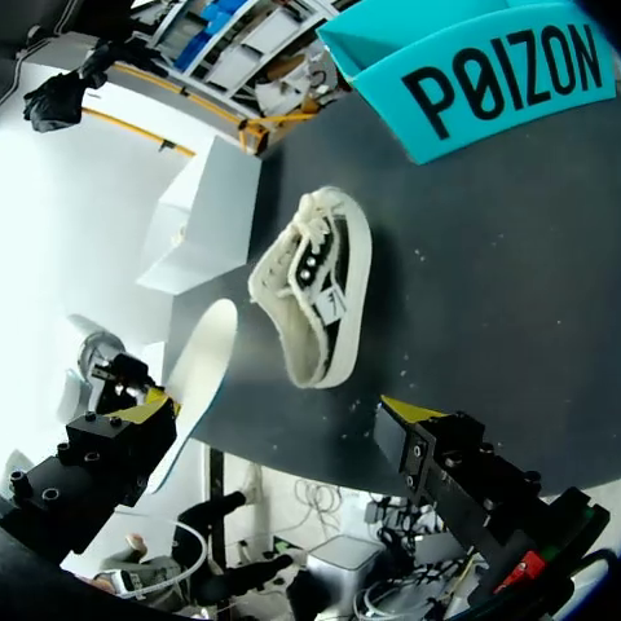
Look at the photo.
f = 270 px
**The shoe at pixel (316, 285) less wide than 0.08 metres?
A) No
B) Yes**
A

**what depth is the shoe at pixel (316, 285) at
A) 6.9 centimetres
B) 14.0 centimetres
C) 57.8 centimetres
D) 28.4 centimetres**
D

